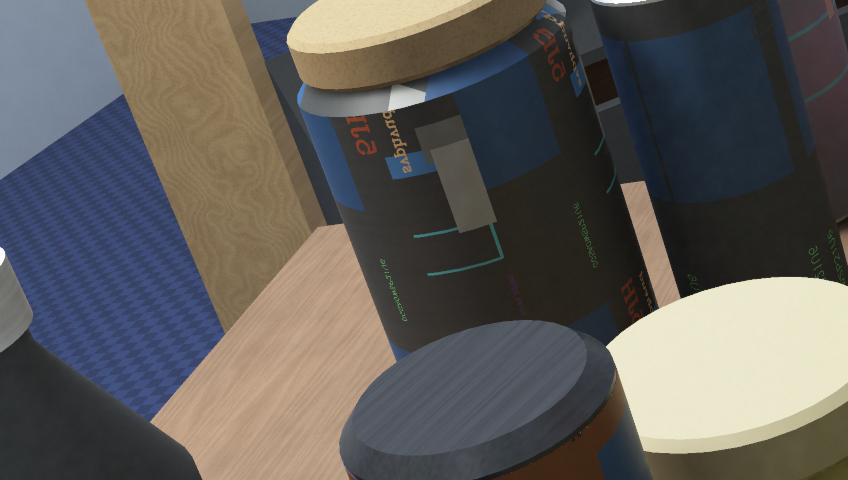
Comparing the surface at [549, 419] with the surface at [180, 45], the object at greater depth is the surface at [180, 45].
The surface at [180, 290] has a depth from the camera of 3.130 metres.
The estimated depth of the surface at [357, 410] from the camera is 0.332 metres.
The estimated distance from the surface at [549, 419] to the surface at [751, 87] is 0.235 metres.
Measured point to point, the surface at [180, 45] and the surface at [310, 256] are 1.818 metres apart.
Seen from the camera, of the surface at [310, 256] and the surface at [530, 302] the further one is the surface at [310, 256].
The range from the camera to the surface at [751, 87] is 0.519 metres.
